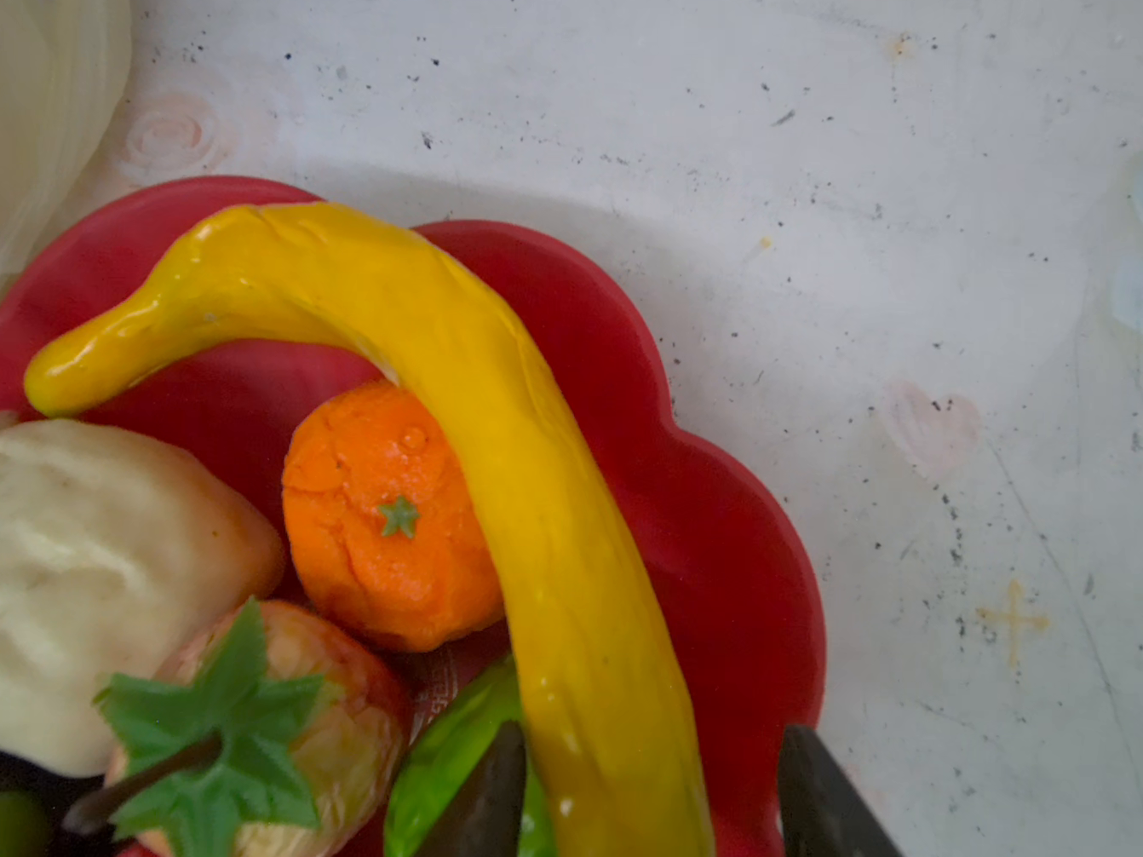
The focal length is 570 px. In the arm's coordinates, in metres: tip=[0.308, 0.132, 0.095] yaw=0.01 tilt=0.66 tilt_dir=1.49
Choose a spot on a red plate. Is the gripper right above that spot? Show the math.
Red plate: pixel (724, 512)
Going straight down, the gripper lands at: (647, 761)
Offset right in the picture ≈ 0.022 m
Offset up in the picture ≈ 0.041 m
Picture right, in the arm's axes = (cos(yaw), sin(yaw)) = (cos(0.01), sin(0.01)) = (1.000, 0.010)
Picture up, in the arm's axes = (-sin(yaw), cos(yaw)) = (-0.010, 1.000)
Move = offset right × picture right + offset up × picture up = 0.022 × (1.000, 0.010) + 0.041 × (-0.010, 1.000) = (0.022, 0.041) m
Target = tip + move = (0.308, 0.132) + (0.022, 0.041) = (0.330, 0.173) m
Length of the move = √(0.022² + 0.041²) = 0.047 m
Lined up (within 0.02 m)? 0.047 ≥ 0.02, so no
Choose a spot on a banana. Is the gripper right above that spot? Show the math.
Banana: pixel (473, 369)
Going straight down, the gripper lands at: (647, 761)
Offset right in the picture ≈ -0.033 m
Offset up in the picture ≈ 0.064 m
Picture right, in the arm's axes = (cos(yaw), sin(yaw)) = (cos(0.01), sin(0.01)) = (1.000, 0.010)
Picture up, in the arm's axes = (-sin(yaw), cos(yaw)) = (-0.010, 1.000)
Move = offset right × picture right + offset up × picture up = -0.033 × (1.000, 0.010) + 0.064 × (-0.010, 1.000) = (-0.034, 0.064) m
Target = tip + move = (0.308, 0.132) + (-0.034, 0.064) = (0.274, 0.196) m
Length of the move = √((-0.034)² + 0.064²) = 0.072 m
Lined up (within 0.02 m)? 0.072 ≥ 0.02, so no
